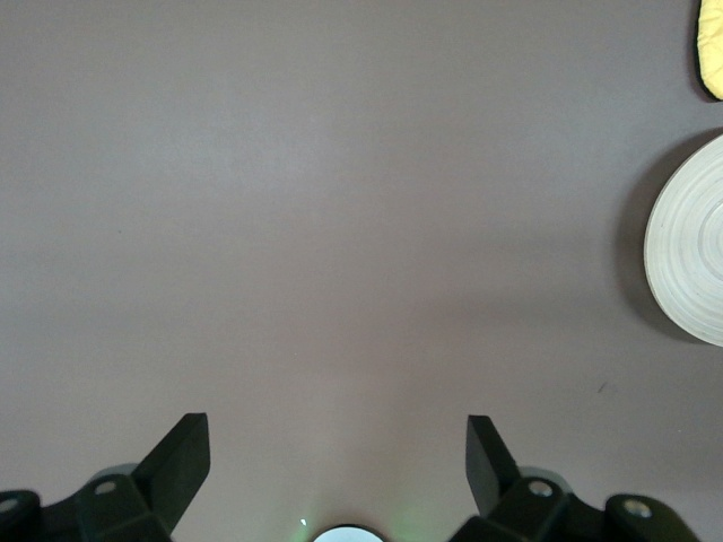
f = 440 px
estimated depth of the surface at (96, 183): 63 cm
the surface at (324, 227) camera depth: 62 cm
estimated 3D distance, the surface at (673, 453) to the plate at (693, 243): 33 cm
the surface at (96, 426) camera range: 70 cm
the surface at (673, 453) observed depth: 66 cm
